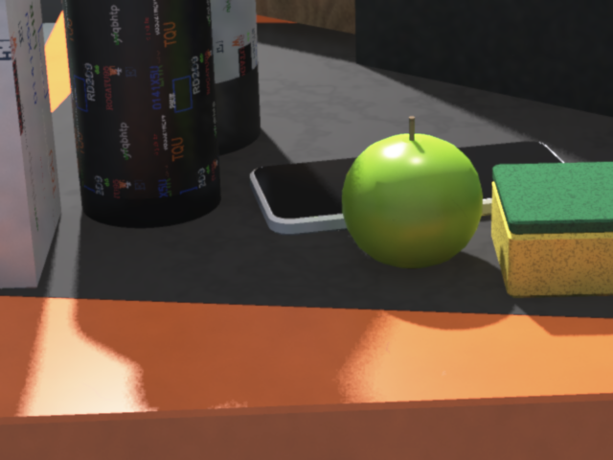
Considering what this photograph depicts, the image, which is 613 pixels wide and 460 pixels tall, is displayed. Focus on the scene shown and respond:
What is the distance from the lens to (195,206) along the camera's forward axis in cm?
69.5

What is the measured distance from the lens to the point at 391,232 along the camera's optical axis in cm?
61.1

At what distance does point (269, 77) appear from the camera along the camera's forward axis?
906 mm

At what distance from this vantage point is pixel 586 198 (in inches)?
24.16

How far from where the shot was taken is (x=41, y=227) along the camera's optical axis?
25.54 inches

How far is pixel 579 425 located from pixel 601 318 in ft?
0.217

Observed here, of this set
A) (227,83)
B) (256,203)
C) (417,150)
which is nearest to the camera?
(417,150)

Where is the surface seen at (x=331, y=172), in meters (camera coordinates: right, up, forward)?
(0.013, 0.029, 0.727)

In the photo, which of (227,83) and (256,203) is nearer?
(256,203)

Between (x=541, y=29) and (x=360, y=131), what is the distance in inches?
4.76

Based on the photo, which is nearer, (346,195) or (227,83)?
(346,195)

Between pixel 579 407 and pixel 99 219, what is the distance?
0.265 meters

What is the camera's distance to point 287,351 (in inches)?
22.51

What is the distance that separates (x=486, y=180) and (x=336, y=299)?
134 mm

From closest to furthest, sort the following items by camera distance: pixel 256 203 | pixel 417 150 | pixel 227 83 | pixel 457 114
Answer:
pixel 417 150 < pixel 256 203 < pixel 227 83 < pixel 457 114

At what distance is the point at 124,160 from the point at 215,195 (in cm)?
5.4

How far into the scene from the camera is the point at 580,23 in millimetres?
811

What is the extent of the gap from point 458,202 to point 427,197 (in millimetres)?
14

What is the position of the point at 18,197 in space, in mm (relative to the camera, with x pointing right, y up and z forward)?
(-120, 13, 614)

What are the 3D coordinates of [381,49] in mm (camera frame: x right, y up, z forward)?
(47, 112, 909)

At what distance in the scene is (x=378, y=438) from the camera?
0.537 m

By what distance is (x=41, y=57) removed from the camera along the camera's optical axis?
0.668 m

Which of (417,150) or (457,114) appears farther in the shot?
(457,114)
